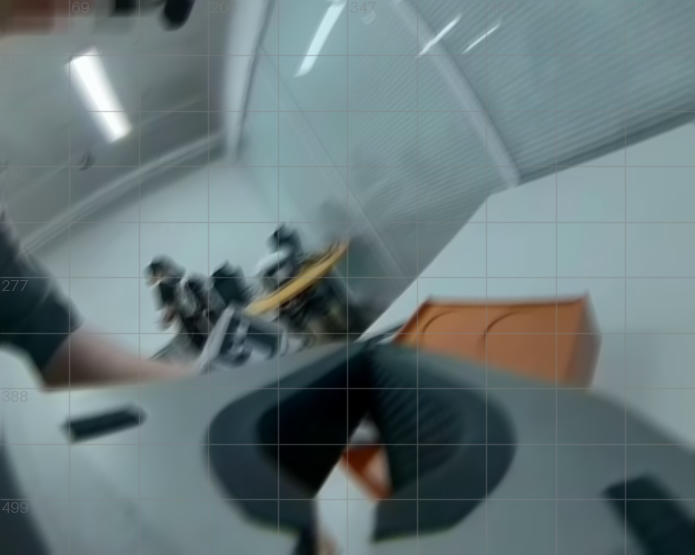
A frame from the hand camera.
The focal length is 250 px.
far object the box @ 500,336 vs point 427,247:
point 427,247
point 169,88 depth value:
2.3 meters
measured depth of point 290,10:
0.9 meters
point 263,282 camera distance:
1.8 meters
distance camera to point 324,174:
1.7 meters
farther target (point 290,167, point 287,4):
point 290,167
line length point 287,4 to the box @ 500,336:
1.8 meters
